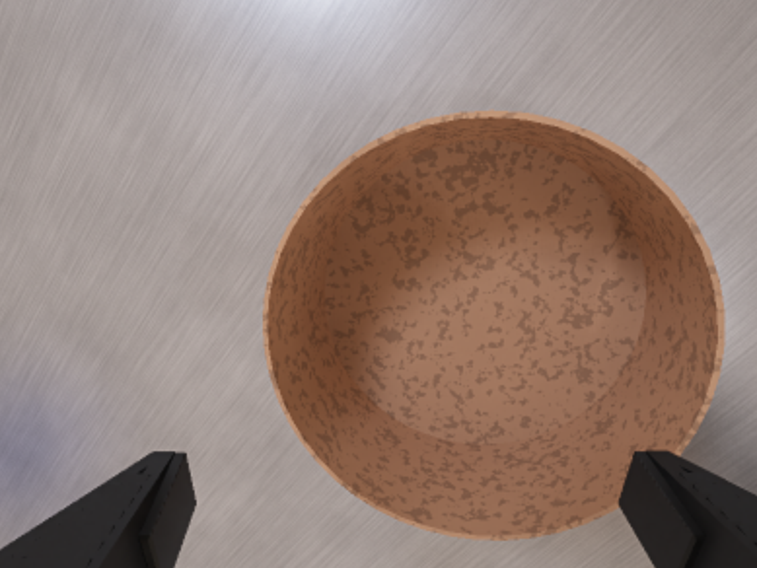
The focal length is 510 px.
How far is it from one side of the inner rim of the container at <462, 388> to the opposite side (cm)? 11.6 centimetres
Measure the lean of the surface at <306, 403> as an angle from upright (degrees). 0 degrees
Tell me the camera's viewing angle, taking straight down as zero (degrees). 16 degrees
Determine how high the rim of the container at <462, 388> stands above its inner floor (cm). 5.4 centimetres
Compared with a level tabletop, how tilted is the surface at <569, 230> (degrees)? 0 degrees
